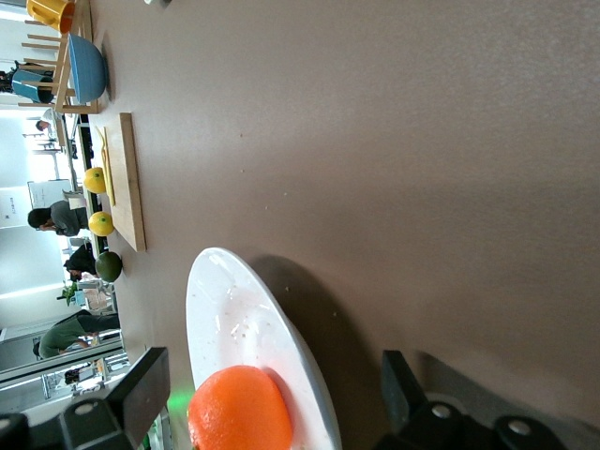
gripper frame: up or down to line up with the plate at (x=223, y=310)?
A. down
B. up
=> A.
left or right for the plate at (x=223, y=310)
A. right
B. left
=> B.
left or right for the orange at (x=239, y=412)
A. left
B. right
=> A.
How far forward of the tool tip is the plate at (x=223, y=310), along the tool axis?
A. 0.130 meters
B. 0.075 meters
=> A.
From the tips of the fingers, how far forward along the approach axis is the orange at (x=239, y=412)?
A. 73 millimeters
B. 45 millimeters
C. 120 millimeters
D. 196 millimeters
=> B.
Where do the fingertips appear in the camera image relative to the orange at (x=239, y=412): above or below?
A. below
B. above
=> B.
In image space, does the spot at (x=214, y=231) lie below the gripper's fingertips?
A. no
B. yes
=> A.
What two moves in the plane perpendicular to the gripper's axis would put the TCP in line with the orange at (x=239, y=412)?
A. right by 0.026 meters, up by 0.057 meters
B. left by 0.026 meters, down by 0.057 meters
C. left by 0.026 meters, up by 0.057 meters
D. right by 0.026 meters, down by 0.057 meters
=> B.
